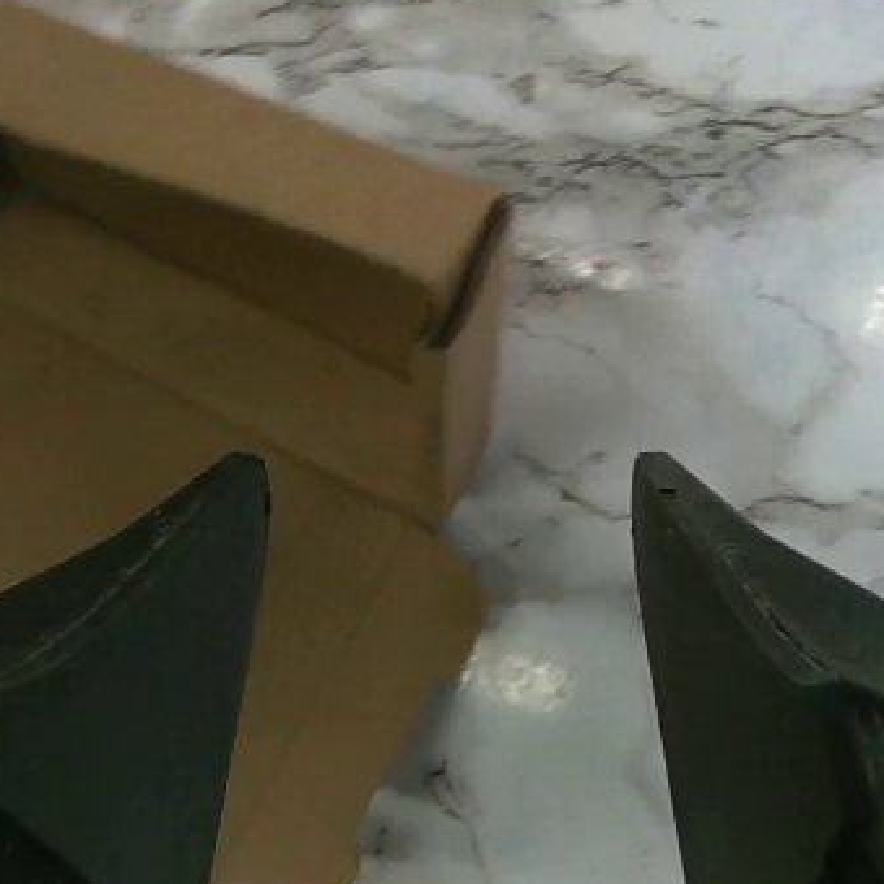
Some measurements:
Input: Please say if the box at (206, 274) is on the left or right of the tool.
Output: Pretty sure it's left.
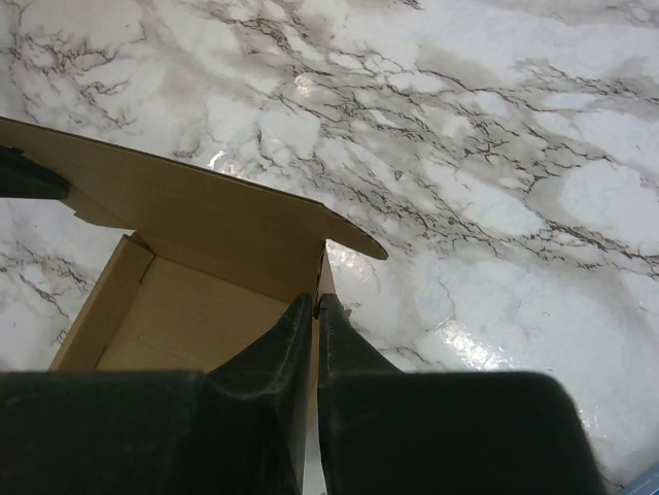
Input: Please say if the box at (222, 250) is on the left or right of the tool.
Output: Pretty sure it's left.
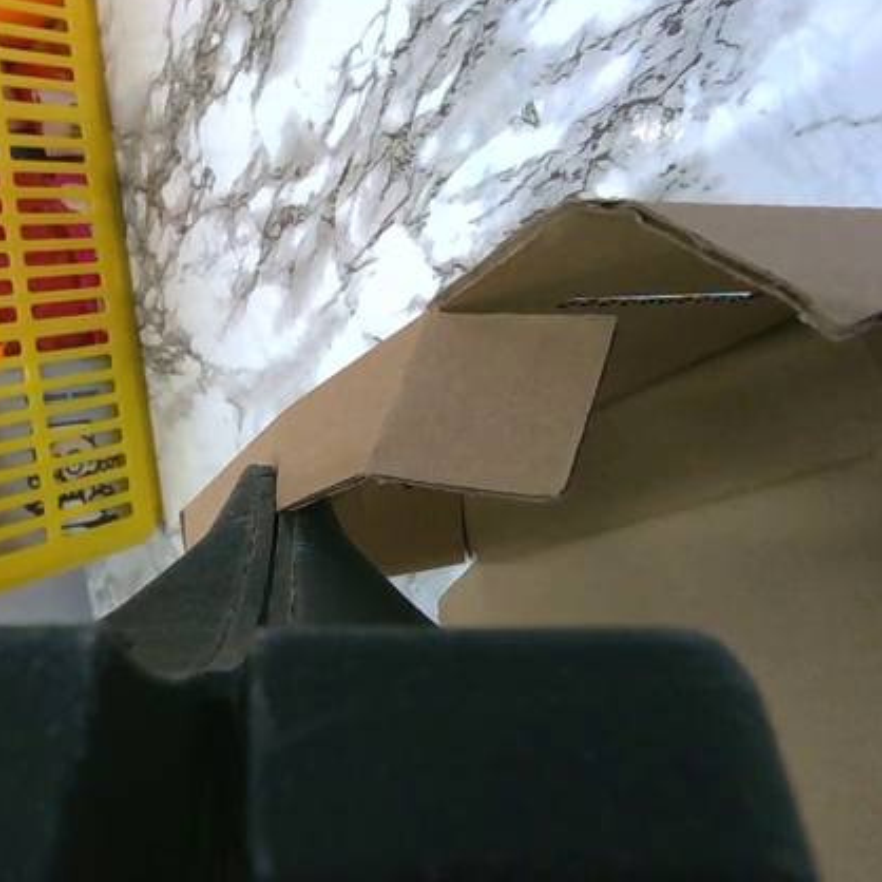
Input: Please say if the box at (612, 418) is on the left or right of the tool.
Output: Pretty sure it's right.
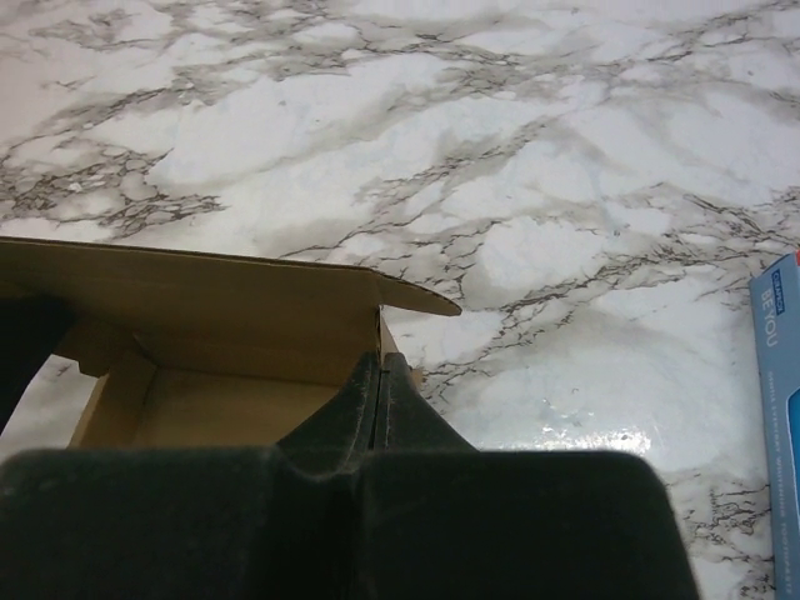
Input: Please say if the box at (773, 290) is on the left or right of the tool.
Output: Pretty sure it's right.
